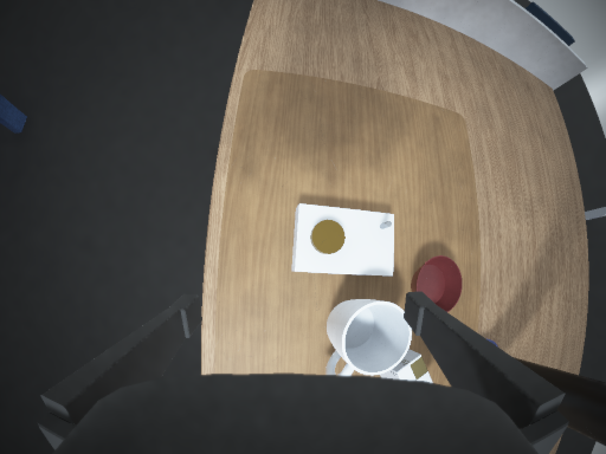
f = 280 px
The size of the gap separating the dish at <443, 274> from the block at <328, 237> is 3.1 cm.
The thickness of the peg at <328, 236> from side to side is 3.7 cm.
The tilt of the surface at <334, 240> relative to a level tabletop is 0°.
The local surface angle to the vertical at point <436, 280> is 90°.
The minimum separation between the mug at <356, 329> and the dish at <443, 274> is 4.4 cm.
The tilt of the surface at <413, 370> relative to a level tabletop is 1°.
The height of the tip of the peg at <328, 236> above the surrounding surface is 0.9 cm.
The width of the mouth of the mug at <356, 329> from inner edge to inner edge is 6.8 cm.
